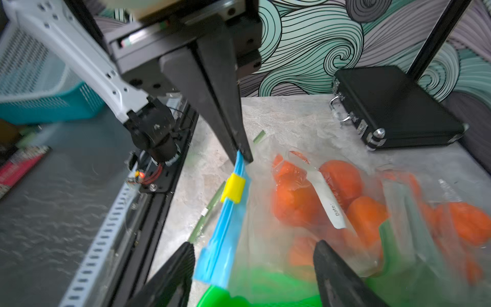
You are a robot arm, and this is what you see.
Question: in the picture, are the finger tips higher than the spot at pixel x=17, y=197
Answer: No.

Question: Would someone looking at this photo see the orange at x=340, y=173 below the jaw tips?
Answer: No.

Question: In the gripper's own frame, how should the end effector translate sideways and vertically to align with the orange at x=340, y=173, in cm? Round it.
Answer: In the gripper's own frame, pointing the fingers straight at the orange at x=340, y=173 calls for a shift of 14 centimetres to the right and 6 centimetres down.

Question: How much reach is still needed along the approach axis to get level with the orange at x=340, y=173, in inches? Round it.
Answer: Projected onto the approach axis, the distance from the fingertips to the orange at x=340, y=173 comes to 6 inches.

